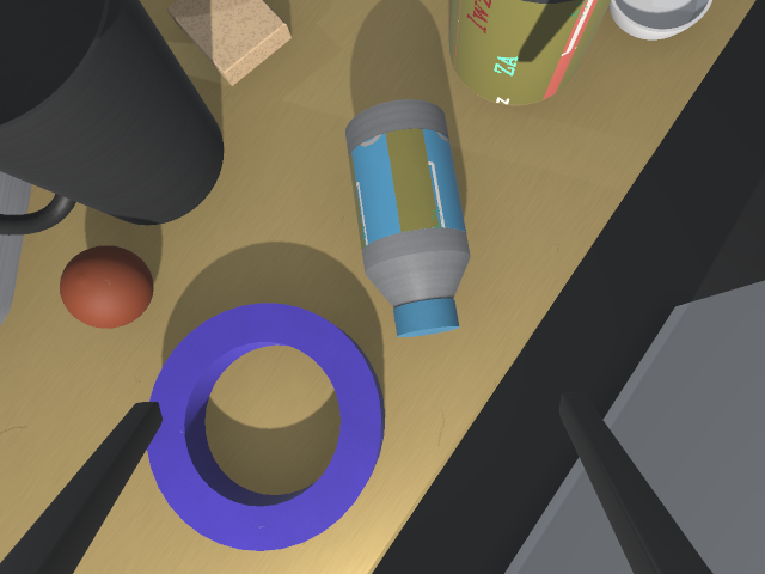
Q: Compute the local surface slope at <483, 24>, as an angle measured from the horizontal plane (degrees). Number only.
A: 90
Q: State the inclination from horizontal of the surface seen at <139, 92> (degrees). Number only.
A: 86
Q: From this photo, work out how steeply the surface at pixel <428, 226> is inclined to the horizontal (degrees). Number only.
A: 16
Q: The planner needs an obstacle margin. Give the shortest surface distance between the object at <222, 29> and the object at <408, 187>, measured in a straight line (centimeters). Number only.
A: 8.3
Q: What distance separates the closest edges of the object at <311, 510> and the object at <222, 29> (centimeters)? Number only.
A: 13.6
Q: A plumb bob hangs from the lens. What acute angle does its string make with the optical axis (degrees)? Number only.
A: 11
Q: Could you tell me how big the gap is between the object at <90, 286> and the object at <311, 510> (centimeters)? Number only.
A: 2.9
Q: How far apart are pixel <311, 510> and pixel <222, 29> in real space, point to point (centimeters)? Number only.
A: 26.4
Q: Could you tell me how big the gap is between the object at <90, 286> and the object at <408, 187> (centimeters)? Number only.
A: 11.2
